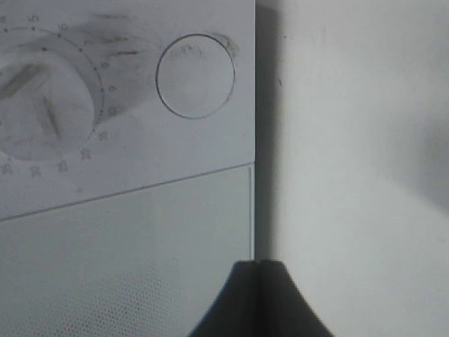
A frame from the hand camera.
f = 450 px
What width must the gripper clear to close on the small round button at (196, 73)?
Approximately 3.5 centimeters

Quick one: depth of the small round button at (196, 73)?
Approximately 19.4 centimeters

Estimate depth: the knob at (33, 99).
Approximately 15.2 centimeters

